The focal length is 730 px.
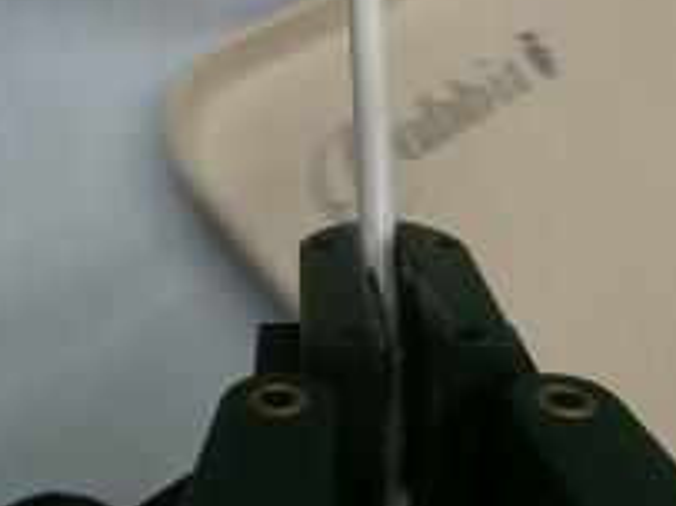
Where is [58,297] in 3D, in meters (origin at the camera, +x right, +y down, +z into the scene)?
(-0.068, 0.011, 0.174)

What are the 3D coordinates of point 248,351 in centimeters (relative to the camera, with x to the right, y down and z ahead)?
(-2.2, 2.4, 17.6)

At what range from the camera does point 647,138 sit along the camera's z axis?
9.15 inches

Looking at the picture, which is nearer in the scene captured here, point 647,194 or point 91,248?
point 91,248

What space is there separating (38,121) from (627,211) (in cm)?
17.2

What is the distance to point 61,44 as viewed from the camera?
0.692 feet

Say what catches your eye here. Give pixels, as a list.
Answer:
- white chopstick (371, 91)

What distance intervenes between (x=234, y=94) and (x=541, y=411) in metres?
0.160

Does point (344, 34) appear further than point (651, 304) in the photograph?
Yes

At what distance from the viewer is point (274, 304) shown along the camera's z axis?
0.183 meters

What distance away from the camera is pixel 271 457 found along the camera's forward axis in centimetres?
6.3

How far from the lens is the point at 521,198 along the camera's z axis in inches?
8.32

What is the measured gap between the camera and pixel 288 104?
8.36 inches

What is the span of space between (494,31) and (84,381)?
0.171m

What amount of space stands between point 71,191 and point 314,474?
14.9cm

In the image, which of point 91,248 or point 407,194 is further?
point 407,194

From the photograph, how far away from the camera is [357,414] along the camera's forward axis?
0.253ft

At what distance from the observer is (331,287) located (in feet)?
0.286
